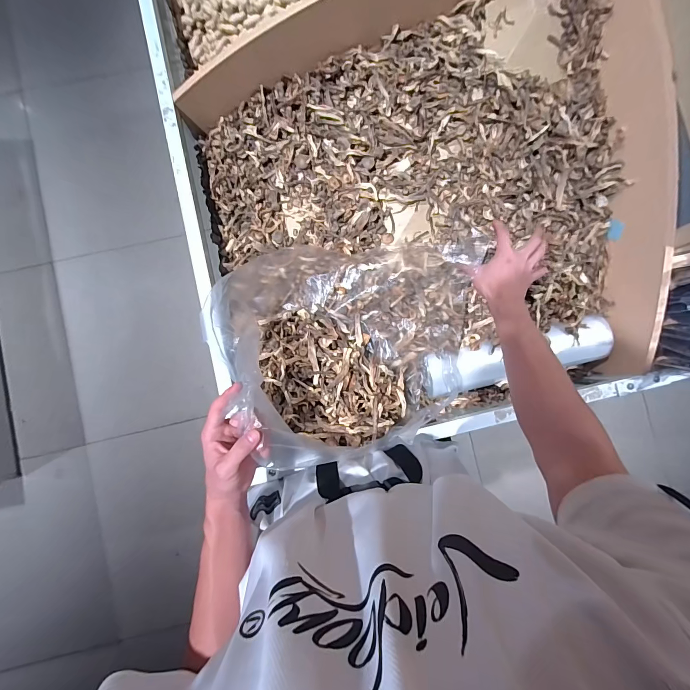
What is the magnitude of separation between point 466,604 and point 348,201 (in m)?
0.591

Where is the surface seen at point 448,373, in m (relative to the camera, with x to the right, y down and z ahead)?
(0.183, 0.050, 0.580)

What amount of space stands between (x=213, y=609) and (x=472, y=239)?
2.142 feet

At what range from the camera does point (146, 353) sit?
64.45 inches

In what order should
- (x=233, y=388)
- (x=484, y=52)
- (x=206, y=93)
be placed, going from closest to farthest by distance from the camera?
(x=233, y=388) → (x=484, y=52) → (x=206, y=93)

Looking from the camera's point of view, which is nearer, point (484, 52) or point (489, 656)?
point (489, 656)

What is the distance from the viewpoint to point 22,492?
160.7cm

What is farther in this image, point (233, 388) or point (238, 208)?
point (238, 208)

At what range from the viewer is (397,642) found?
0.611 ft

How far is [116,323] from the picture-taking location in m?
1.567

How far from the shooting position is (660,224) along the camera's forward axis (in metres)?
0.527

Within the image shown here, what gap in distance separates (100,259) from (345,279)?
4.848 feet

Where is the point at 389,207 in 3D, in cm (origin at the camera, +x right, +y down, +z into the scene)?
(8.1, -25.2, 60.1)

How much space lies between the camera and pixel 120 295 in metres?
1.560

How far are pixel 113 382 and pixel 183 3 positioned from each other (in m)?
1.468

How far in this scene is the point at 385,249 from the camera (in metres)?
0.598

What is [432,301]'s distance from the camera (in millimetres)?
606

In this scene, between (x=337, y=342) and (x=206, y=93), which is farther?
(x=206, y=93)

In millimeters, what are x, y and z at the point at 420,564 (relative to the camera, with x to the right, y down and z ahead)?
(60, 174, 260)

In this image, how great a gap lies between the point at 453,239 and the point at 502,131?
0.196m

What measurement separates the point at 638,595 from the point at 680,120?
25.73 inches

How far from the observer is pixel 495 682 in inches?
6.10

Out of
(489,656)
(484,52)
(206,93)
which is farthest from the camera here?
(206,93)
